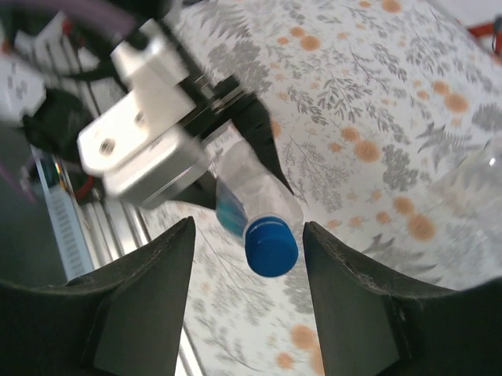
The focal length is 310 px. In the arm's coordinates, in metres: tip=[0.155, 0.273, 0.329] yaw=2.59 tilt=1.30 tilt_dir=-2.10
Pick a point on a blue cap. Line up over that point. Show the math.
Blue cap: pixel (271, 246)
Going straight down, the gripper lands at: (252, 241)
Gap right in the image ≈ 0.010 m
Gap up in the image ≈ -0.003 m
Image right, in the arm's axes = (cos(yaw), sin(yaw)) = (cos(2.59), sin(2.59)) = (-0.852, 0.524)
Image up, in the arm's axes = (-sin(yaw), cos(yaw)) = (-0.524, -0.852)
Move = gap right * image right + gap up * image up = 0.010 * (-0.852, 0.524) + (-0.003) * (-0.524, -0.852) = (-0.007, 0.008) m
New position = tip + move = (0.155, 0.273) + (-0.007, 0.008) = (0.148, 0.281) m
Distance to move = sqrt((-0.007)^2 + 0.008^2) = 0.011 m
Lined up before the move (within 0.02 m)? 0.011 < 0.02, so yes
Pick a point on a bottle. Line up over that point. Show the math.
Bottle: pixel (256, 209)
Going straight down, the gripper lands at: (252, 241)
Gap right in the image ≈ 0.002 m
Gap up in the image ≈ 0.026 m
Image right, in the arm's axes = (cos(yaw), sin(yaw)) = (cos(2.59), sin(2.59)) = (-0.852, 0.524)
Image up, in the arm's axes = (-sin(yaw), cos(yaw)) = (-0.524, -0.852)
Move = gap right * image right + gap up * image up = 0.002 * (-0.852, 0.524) + 0.026 * (-0.524, -0.852) = (-0.015, -0.021) m
New position = tip + move = (0.155, 0.273) + (-0.015, -0.021) = (0.140, 0.252) m
Distance to move = sqrt((-0.015)^2 + (-0.021)^2) = 0.026 m
Lined up before the move (within 0.02 m)? 0.026 >= 0.02, so no
